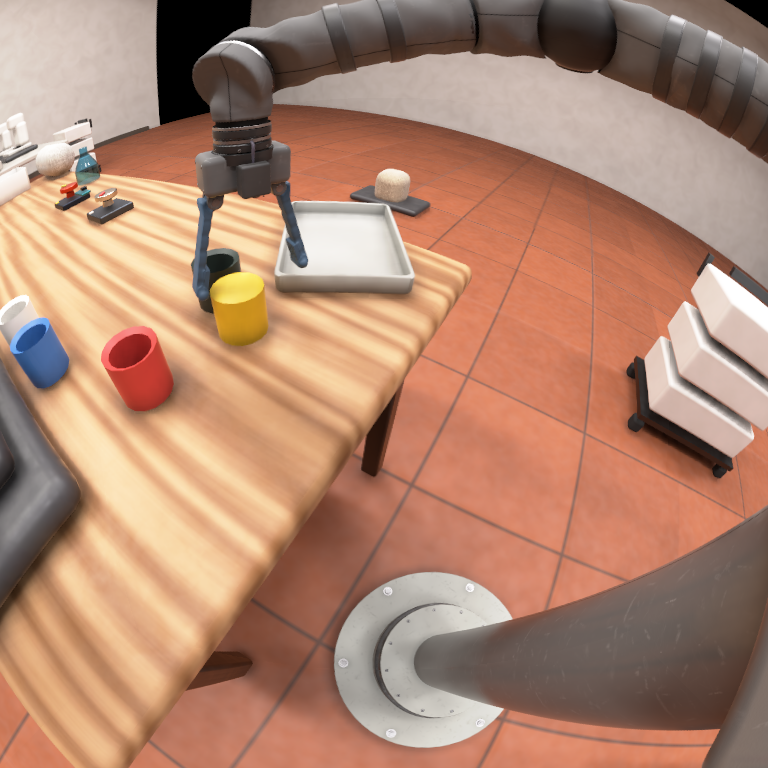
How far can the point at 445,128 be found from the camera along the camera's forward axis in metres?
6.869

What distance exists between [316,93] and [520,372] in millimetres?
10024

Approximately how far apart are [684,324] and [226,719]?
2277 millimetres

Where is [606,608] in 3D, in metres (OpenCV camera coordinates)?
(0.184, 0.186, 0.222)

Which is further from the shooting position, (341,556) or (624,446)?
(624,446)

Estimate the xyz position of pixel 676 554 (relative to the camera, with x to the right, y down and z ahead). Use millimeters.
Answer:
(1232, 718, 1067)

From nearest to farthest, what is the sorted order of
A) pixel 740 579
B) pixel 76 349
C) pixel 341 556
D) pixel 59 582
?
pixel 740 579
pixel 59 582
pixel 76 349
pixel 341 556

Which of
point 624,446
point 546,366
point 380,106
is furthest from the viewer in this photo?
point 380,106

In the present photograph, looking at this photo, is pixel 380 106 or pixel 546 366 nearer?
pixel 546 366

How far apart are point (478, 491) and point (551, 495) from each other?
301 mm

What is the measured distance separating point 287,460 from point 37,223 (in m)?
1.228

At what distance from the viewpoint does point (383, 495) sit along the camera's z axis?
1.166 m

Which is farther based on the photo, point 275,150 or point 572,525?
point 572,525

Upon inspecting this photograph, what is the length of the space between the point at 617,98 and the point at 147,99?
1018.3cm

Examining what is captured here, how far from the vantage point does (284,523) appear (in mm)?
317

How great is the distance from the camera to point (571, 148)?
5972mm

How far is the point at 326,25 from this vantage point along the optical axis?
0.203 metres

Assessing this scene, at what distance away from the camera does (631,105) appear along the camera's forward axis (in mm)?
4636

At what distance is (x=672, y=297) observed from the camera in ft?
8.848

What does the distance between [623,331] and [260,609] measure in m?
2.510

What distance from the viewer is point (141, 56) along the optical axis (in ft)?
14.224

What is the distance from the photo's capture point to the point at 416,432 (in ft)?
4.431

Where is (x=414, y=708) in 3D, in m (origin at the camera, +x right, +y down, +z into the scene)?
(0.073, 0.780, 0.630)
